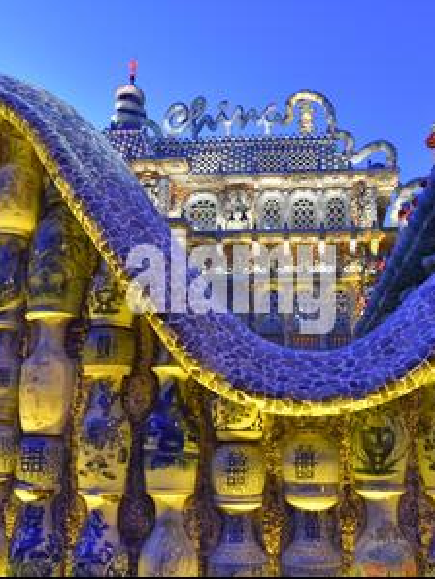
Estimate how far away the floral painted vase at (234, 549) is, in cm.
158.8
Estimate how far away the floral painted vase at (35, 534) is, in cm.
160.9
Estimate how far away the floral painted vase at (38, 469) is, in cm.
165.1
